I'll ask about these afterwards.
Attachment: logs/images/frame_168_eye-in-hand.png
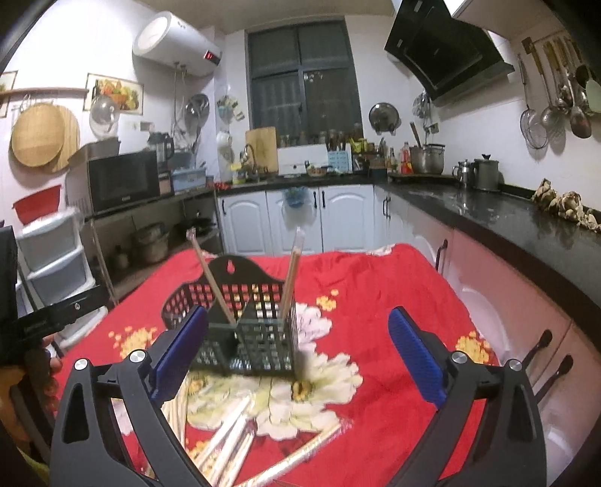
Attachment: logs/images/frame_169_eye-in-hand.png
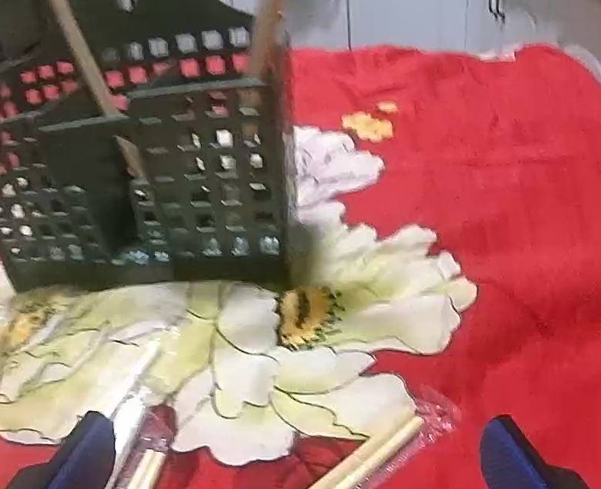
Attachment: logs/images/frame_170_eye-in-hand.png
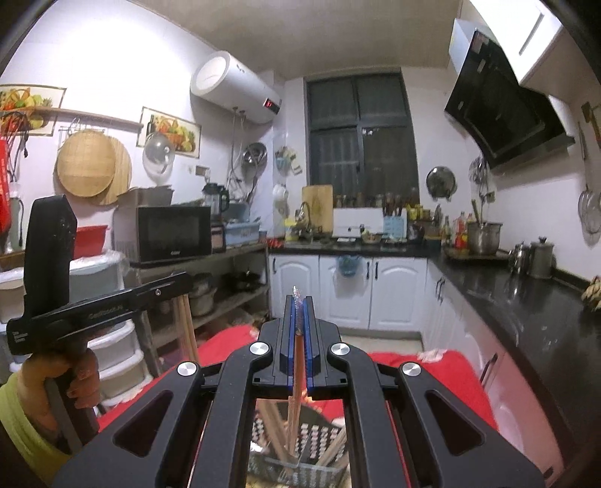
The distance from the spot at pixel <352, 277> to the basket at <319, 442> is 1462 mm.
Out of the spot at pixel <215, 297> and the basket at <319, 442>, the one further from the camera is the spot at pixel <215, 297>.
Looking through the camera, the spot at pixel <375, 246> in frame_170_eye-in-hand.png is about 1739 mm away.
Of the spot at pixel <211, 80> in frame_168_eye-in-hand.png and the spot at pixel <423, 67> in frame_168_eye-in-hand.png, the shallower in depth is the spot at pixel <423, 67> in frame_168_eye-in-hand.png.
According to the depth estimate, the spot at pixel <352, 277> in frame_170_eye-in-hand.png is 1669 mm from the camera.
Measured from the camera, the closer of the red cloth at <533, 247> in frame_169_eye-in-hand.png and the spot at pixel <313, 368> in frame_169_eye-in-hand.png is the spot at pixel <313, 368> in frame_169_eye-in-hand.png.
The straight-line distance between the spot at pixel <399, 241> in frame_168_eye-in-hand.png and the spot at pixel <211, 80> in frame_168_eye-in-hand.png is 2209 mm.
